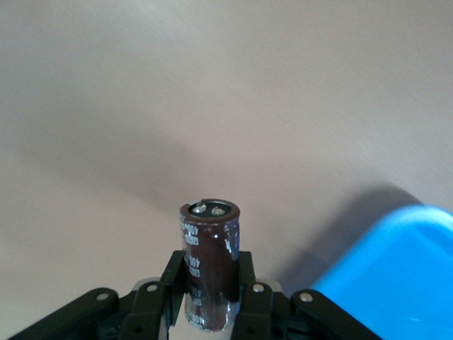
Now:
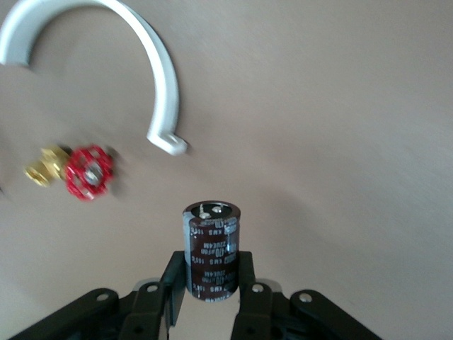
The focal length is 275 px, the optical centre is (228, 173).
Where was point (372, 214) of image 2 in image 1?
out of view
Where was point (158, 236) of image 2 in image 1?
[35, 56]
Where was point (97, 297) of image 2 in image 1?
on the gripper
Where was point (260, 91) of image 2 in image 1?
out of view
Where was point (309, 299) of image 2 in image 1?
on the gripper
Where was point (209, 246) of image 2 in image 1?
moved
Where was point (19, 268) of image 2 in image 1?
out of view
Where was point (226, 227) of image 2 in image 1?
moved
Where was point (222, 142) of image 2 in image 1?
out of view
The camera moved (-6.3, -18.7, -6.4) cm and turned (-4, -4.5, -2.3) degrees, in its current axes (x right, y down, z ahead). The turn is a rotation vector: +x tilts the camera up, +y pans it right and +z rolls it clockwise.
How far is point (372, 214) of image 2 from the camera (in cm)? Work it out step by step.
Same point in image 1: out of view, so can't triangulate
Depth ≈ 24.5 cm
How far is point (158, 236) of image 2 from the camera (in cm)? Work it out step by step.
Same point in image 1: (35, 56)
Lens distortion: small
Corrected for the turn = (35, 56) rotated by (4, 4.5, 2.3) degrees = (65, 32)
Disparity in y = 32 − 236 = -204 px
Pixels from centre = 32 − 173 = -141 px
Depth = (focal length × move down − pixels from centre × move ahead) ÷ disparity = (275 × (-18.7) − (-141) × (-6.4)) ÷ (-204) = (-5142.5 − 902.4) ÷ (-204) = -6044.9 ÷ (-204) = 29.6 cm
